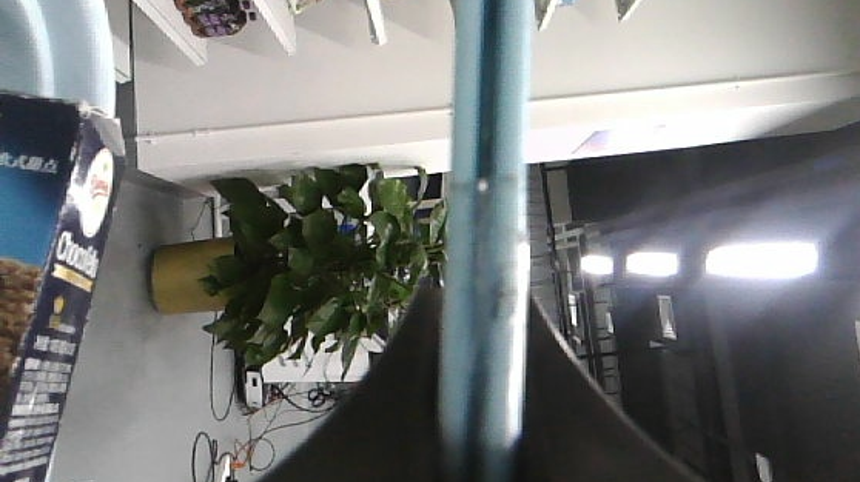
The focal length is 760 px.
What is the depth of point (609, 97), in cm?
276.9
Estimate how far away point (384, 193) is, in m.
2.872
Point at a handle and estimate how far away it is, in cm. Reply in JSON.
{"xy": [56, 48], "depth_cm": 22.4}
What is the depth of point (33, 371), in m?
0.177
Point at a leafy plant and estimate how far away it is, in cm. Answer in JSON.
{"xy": [319, 265], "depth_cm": 288.7}
